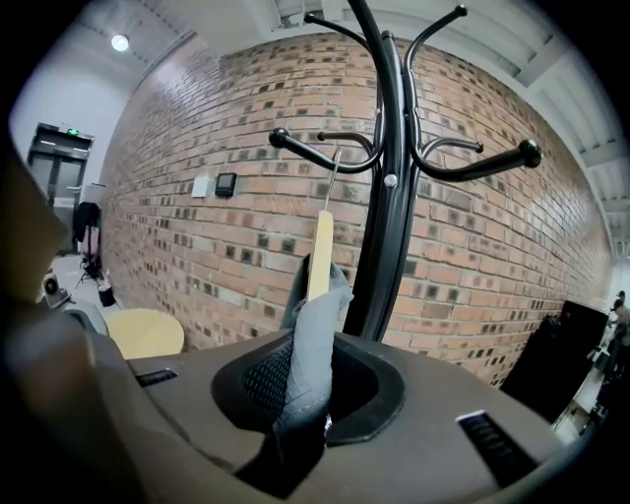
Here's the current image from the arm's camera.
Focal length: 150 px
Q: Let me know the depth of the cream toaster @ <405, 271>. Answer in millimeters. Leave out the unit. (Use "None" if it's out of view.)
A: None
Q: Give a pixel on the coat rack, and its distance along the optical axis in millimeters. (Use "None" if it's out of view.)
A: <398, 207>, 135 mm
